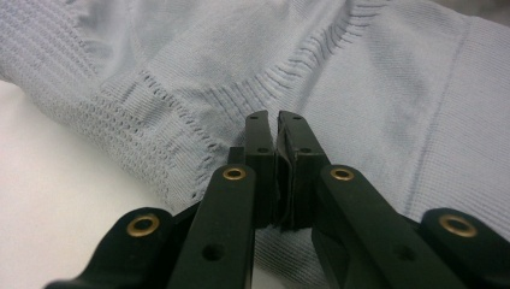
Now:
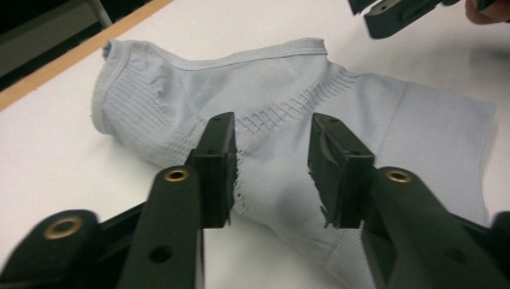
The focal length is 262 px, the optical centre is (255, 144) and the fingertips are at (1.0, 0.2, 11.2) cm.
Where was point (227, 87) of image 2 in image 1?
[196, 25]
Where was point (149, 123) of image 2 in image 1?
[59, 67]
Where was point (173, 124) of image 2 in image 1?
[103, 72]
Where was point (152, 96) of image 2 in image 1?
[67, 24]
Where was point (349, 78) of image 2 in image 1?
[377, 10]
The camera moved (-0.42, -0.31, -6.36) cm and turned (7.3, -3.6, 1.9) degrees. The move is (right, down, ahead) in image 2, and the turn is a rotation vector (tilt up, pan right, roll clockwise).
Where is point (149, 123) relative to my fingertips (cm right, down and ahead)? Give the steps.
Match in image 1: (59, 67)
Lens distortion: small
Corrected for the turn = (59, 67) rotated by (-7.3, 3.6, -1.9) degrees = (86, 110)
Disparity in x = 86 - 149 = -63 px
Pixels from centre = 86 - 255 = -169 px
Depth = (focal length * move right - pixels from centre * move ahead) / disparity = (262 * (-0.42) - (-169) * (-6.36)) / (-63) = (-110.04 - 1074.84) / (-63) = -1184.88 / (-63) = 18.8 cm
Right of the camera = (x - centre x) * depth / focal length = (149 - 255) * 18.8 / 262 = -7.6 cm
Down from the camera = (y - centre y) * depth / focal length = (123 - 144) * 18.8 / 262 = -1.5 cm
Offset = (right, down, depth) - fingertips = (-7.6, -1.5, 18.8) - (1.0, 0.2, 11.2) = (-8.6, -1.7, 7.6) cm
Between the fingers? no
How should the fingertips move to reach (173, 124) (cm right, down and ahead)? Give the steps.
Match in image 1: (103, 72)
Lens distortion: small
Corrected for the turn = (103, 72) rotated by (-7.3, 3.6, -1.9) degrees = (126, 113)
Disparity in x = 126 - 173 = -47 px
Pixels from centre = 126 - 255 = -129 px
Depth = (focal length * move right - pixels from centre * move ahead) / disparity = (262 * (-0.42) - (-129) * (-6.36)) / (-47) = (-110.04 - 820.44) / (-47) = -930.48 / (-47) = 19.8 cm
Right of the camera = (x - centre x) * depth / focal length = (173 - 255) * 19.8 / 262 = -6.2 cm
Down from the camera = (y - centre y) * depth / focal length = (124 - 144) * 19.8 / 262 = -1.5 cm
Offset = (right, down, depth) - fingertips = (-6.2, -1.5, 19.8) - (1.0, 0.2, 11.2) = (-7.2, -1.7, 8.6) cm
Between the fingers? no
